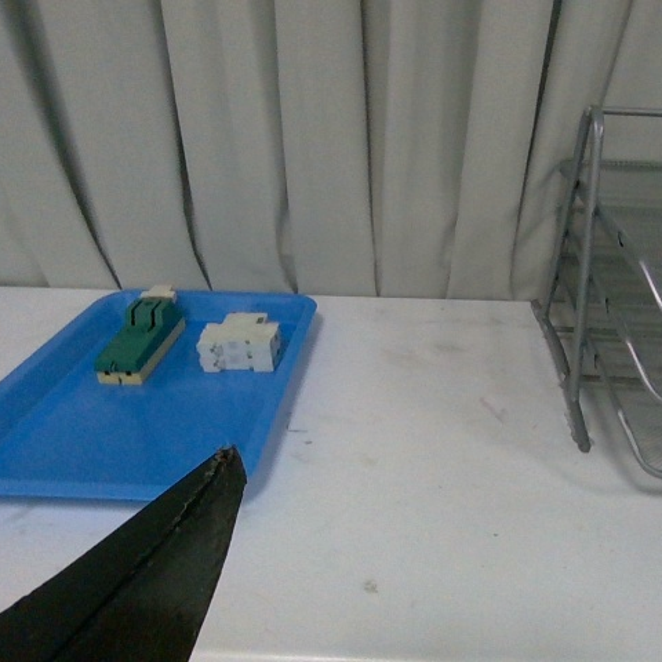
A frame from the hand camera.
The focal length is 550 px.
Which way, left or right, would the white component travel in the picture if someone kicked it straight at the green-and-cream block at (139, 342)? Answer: left
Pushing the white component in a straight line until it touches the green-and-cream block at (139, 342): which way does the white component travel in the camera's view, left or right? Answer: left
